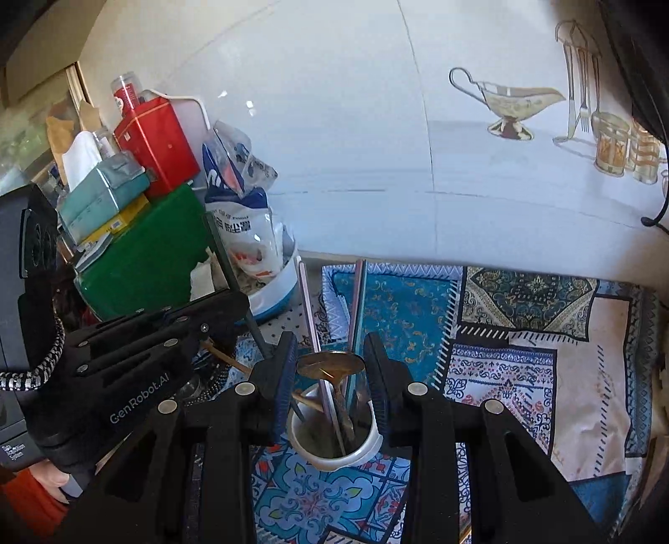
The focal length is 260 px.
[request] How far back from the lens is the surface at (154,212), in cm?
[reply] 37.0cm
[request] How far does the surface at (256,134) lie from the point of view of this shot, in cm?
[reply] 34.4cm
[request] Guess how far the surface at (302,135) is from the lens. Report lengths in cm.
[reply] 32.0cm
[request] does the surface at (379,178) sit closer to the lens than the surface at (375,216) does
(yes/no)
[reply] Yes
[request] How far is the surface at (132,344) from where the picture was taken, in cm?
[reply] 9.1cm
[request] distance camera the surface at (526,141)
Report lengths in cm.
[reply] 19.2cm
